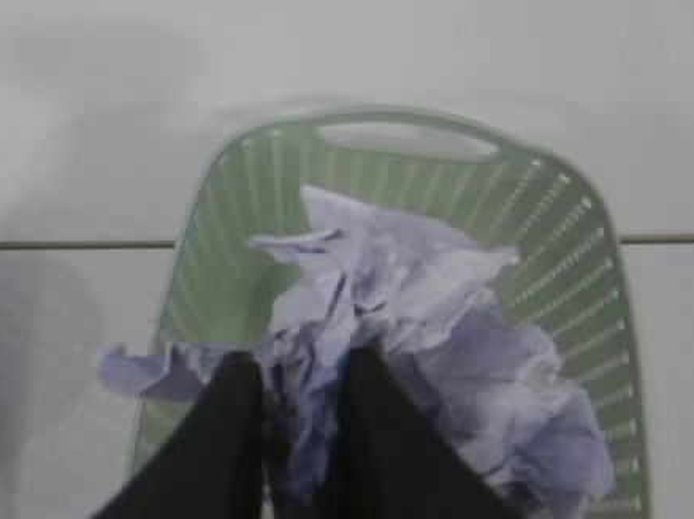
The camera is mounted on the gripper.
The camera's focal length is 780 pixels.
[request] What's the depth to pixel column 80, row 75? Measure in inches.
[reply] 15.1 in
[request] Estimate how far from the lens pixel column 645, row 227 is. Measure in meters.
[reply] 0.380 m
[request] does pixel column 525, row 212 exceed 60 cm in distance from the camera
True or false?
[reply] False
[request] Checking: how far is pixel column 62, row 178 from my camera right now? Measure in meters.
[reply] 0.364 m
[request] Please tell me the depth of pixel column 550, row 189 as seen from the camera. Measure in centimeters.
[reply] 29.8 cm
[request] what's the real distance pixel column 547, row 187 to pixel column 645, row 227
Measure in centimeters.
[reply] 10.6 cm
